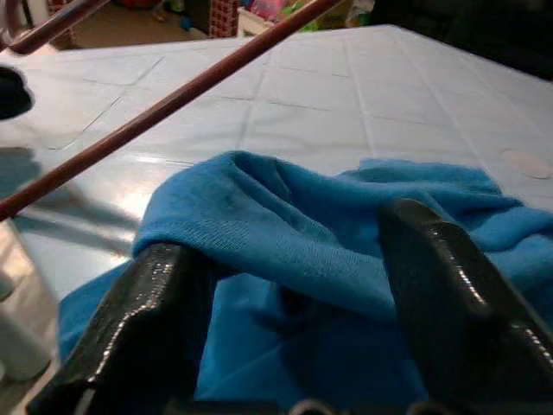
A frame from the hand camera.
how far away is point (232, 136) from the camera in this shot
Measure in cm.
approximately 27.0 centimetres

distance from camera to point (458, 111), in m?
approximately 0.395 metres

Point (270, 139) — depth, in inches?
approximately 10.9 inches

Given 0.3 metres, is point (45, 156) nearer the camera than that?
yes

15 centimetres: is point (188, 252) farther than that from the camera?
no

